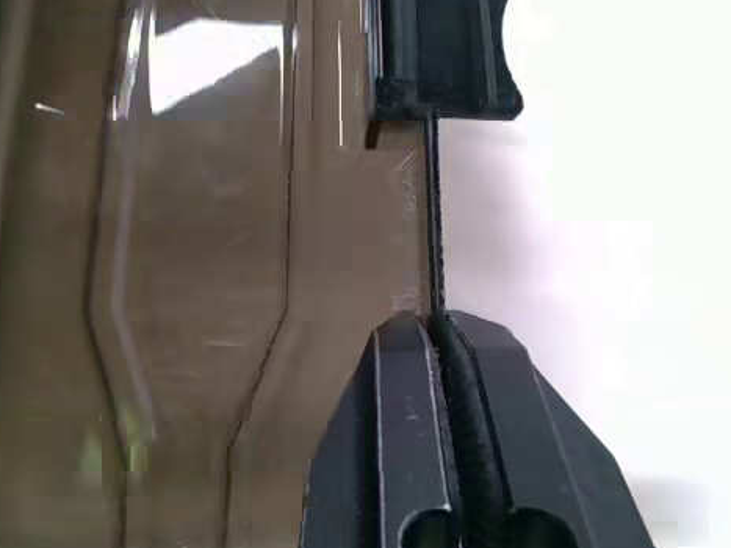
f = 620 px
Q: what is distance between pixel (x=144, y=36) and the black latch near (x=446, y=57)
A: 64 mm or so.
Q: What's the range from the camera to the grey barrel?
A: I can't tell, because I don't see any grey barrel.
